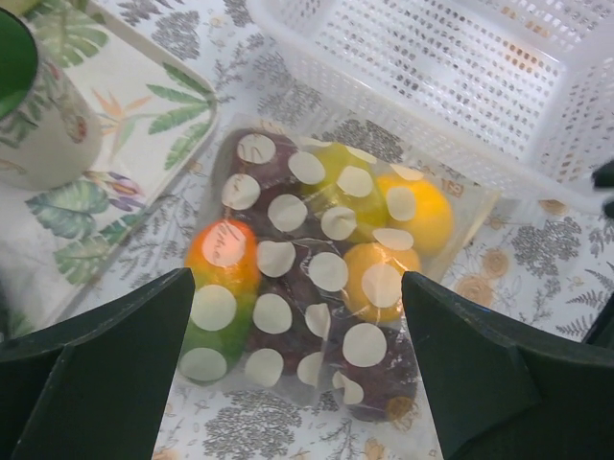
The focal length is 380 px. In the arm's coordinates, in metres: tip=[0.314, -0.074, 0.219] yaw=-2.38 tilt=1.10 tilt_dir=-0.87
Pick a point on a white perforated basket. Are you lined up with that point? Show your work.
White perforated basket: at (432, 57)
Where the gripper would land, going straight down: (278, 295)
Gap right in the picture ≈ 0.173 m
Gap up in the picture ≈ 0.269 m
Picture right, in the arm's axes = (cos(yaw), sin(yaw)) = (cos(-2.38), sin(-2.38)) = (-0.724, -0.690)
Picture up, in the arm's axes = (-sin(yaw), cos(yaw)) = (0.690, -0.724)
Move = gap right * picture right + gap up * picture up = 0.173 * (-0.724, -0.690) + 0.269 * (0.690, -0.724) = (0.060, -0.314) m
Goal = tip + move = (0.314, -0.074) + (0.060, -0.314) = (0.374, -0.388) m
Length of the move = sqrt(0.060^2 + (-0.314)^2) = 0.320 m
Lined up (within 0.02 m)? 0.320 >= 0.02, so no
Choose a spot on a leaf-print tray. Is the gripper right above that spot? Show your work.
Leaf-print tray: at (144, 115)
Where the gripper would land, going straight down: (278, 295)
Gap right in the picture ≈ -0.129 m
Gap up in the picture ≈ 0.178 m
Picture right, in the arm's axes = (cos(yaw), sin(yaw)) = (cos(-2.38), sin(-2.38)) = (-0.724, -0.690)
Picture up, in the arm's axes = (-sin(yaw), cos(yaw)) = (0.690, -0.724)
Move = gap right * picture right + gap up * picture up = -0.129 * (-0.724, -0.690) + 0.178 * (0.690, -0.724) = (0.216, -0.040) m
Goal = tip + move = (0.314, -0.074) + (0.216, -0.040) = (0.530, -0.114) m
Length of the move = sqrt(0.216^2 + (-0.040)^2) = 0.220 m
Lined up (within 0.02 m)? 0.220 >= 0.02, so no
